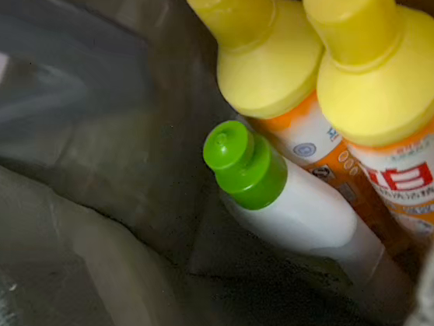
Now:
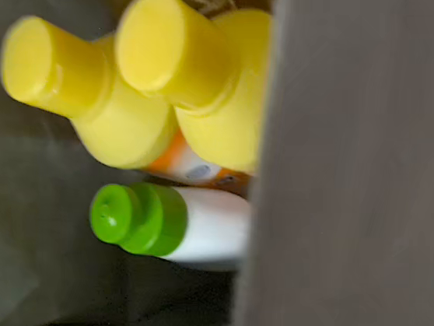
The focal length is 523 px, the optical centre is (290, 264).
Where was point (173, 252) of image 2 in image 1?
[262, 208]
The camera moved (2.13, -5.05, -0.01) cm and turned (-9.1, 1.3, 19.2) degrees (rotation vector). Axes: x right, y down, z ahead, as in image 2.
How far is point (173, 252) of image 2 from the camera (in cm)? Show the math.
Same point in image 1: (262, 208)
Lens distortion: small
Corrected for the turn = (262, 208) rotated by (9.1, -1.3, -19.2) degrees = (218, 138)
Parallax in y = 138 - 252 = -114 px
Pixels from centre = 138 - 264 = -126 px
Depth = (focal length · move down - pixels from centre · move ahead) / parallax = (523 · (-5.05) - (-126) · (-0.01)) / (-114) = (-2641.15 - 1.26) / (-114) = -2642.41 / (-114) = 23.2 cm
